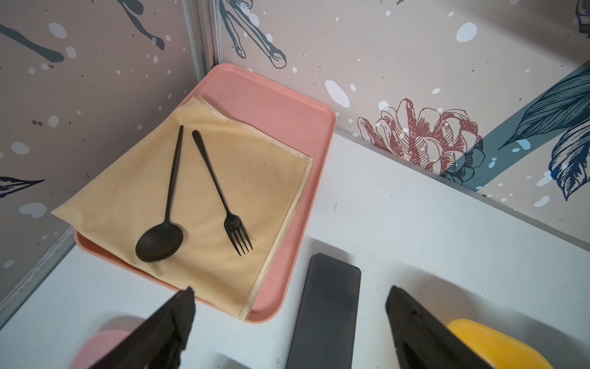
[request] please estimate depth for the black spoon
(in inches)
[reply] The depth is 10.0 inches.
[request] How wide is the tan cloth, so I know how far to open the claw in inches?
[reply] Somewhere near 9.5 inches.
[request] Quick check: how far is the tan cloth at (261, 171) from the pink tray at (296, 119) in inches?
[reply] The distance is about 5.4 inches.
